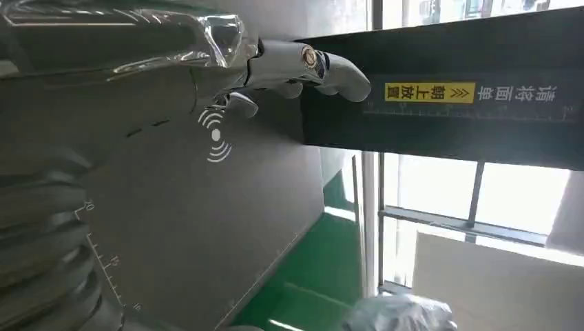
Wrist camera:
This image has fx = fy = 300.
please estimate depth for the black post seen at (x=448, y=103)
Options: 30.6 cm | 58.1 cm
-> 30.6 cm
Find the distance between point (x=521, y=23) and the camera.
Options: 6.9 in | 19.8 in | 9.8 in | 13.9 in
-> 9.8 in
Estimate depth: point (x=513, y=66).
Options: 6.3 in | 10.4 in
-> 10.4 in
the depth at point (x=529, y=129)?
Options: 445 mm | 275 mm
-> 275 mm
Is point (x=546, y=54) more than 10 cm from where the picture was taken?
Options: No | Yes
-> Yes
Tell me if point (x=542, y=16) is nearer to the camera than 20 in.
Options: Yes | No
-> Yes
